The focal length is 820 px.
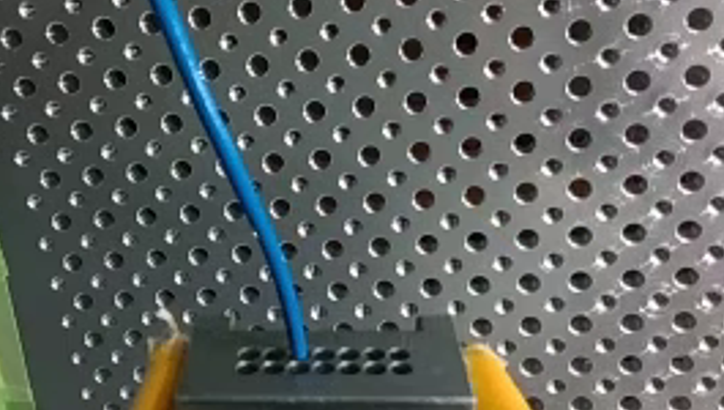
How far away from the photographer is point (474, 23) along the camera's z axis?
1.017 ft

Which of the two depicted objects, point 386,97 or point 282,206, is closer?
point 386,97

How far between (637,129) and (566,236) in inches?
1.92

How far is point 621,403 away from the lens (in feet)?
1.194

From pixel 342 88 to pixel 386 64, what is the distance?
0.020 metres

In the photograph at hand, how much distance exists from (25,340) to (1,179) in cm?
8.2

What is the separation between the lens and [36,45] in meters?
0.330

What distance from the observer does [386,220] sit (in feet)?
1.120

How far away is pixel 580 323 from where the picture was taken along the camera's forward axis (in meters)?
0.352

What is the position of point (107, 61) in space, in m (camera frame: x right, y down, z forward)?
(-0.102, -0.058, 0.329)

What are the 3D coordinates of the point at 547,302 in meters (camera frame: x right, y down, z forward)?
(0.078, 0.041, 0.350)

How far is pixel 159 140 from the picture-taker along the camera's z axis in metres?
0.339

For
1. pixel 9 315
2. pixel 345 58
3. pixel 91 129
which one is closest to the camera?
pixel 345 58

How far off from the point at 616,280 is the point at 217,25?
0.619 ft

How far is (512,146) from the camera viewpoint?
1.066ft

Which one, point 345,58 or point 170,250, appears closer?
point 345,58

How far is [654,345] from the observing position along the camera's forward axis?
1.150 feet

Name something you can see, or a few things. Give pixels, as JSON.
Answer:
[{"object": "blue cable", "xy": [211, 118]}, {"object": "black connector", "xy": [331, 403]}]
